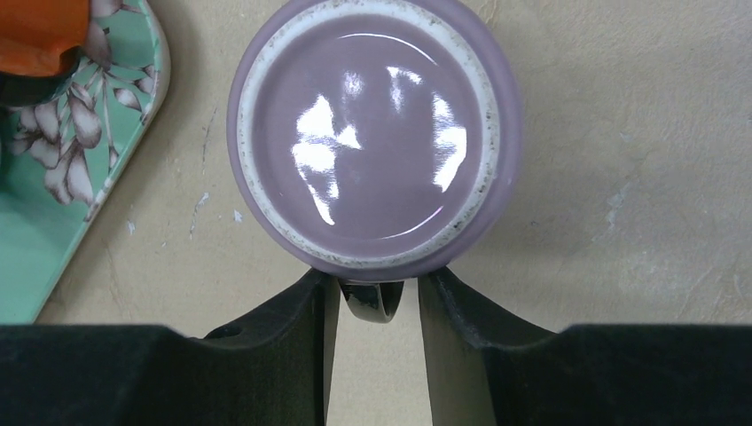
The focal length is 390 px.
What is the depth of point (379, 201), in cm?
10.1
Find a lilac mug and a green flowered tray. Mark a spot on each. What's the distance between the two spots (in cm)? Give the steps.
Lilac mug: at (374, 111), depth ~ 9.7 cm
Green flowered tray: at (69, 138), depth ~ 21.3 cm
Offset in the image plane ~ 17.4 cm
Depth offset = 21.3 - 9.7 = 11.6 cm
Total distance = sqrt(offset in the image plane**2 + depth offset**2) = sqrt(17.4**2 + 11.6**2) = 20.9 cm
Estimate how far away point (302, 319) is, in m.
0.084
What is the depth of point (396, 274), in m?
0.106
